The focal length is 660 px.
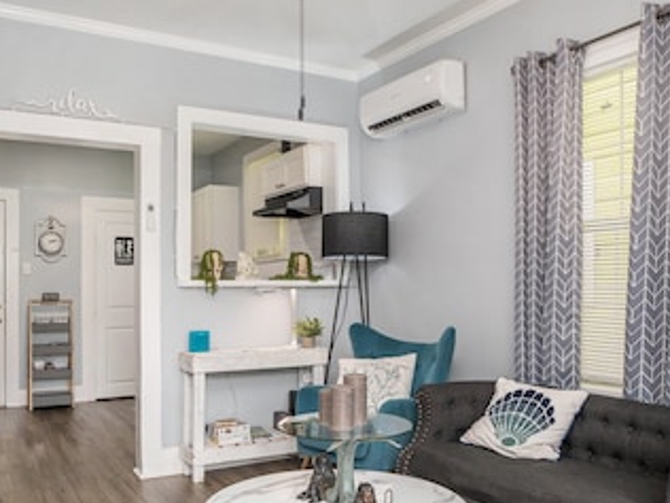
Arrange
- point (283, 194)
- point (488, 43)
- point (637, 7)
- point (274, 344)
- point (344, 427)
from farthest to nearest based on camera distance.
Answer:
point (283, 194), point (274, 344), point (488, 43), point (637, 7), point (344, 427)

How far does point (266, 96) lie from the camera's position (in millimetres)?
4709

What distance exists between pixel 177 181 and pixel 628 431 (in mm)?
3028

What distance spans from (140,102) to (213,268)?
113cm

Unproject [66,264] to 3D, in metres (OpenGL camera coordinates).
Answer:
(-2.90, -0.16, -7.12)

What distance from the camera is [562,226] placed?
324 centimetres

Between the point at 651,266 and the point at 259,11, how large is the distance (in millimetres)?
2587

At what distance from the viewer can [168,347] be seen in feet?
13.9

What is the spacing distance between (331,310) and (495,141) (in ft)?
5.80

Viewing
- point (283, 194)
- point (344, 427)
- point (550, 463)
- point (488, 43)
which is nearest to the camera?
point (344, 427)

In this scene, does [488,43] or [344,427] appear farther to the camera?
[488,43]

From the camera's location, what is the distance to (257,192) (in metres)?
6.23

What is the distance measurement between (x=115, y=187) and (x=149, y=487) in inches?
169

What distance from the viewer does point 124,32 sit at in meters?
4.23

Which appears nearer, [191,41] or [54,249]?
[191,41]

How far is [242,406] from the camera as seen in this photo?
459 cm

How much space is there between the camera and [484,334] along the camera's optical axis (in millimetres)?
3789

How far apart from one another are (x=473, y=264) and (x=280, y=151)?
249 centimetres

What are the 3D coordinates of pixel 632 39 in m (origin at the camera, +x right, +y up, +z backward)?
(1.35, 0.95, -3.09)

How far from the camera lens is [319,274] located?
494cm

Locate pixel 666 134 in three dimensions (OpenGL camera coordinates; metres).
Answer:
(1.39, 0.48, -2.80)

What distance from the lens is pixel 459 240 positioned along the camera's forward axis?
4013 mm

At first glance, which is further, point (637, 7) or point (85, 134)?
point (85, 134)
